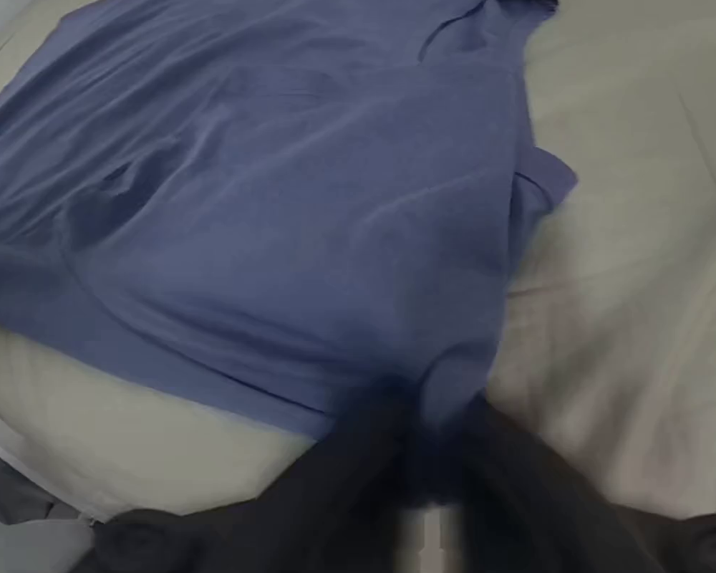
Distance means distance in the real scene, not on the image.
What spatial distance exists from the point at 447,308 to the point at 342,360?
0.04 meters

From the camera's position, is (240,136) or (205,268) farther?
(240,136)

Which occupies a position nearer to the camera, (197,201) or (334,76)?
(197,201)

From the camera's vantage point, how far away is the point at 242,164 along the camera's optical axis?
186 mm

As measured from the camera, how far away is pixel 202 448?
14.7 cm

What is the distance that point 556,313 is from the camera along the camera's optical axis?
0.437ft

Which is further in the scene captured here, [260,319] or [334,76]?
[334,76]

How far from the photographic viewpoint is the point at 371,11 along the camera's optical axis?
9.37 inches

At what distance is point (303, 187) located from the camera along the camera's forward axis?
17.0 cm

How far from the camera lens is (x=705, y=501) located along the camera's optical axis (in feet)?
0.31

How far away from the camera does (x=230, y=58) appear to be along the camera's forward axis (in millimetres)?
246

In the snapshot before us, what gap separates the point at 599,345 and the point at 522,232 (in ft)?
0.17

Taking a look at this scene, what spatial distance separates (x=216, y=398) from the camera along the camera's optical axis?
0.489ft

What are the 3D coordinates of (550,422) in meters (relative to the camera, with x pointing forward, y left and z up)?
(0.119, -0.060, -0.047)

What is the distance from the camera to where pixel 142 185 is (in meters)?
0.20

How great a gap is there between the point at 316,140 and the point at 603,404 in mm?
161

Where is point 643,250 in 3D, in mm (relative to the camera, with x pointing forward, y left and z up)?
(132, -111, 10)

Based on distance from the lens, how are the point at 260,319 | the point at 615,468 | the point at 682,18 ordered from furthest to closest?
1. the point at 682,18
2. the point at 260,319
3. the point at 615,468

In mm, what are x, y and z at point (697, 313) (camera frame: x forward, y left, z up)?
(116, -124, -17)

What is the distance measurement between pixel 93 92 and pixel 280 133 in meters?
0.22

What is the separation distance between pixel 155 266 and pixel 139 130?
11.7 centimetres

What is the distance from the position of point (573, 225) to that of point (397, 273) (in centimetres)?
7.4

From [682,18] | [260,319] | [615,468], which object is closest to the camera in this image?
[615,468]
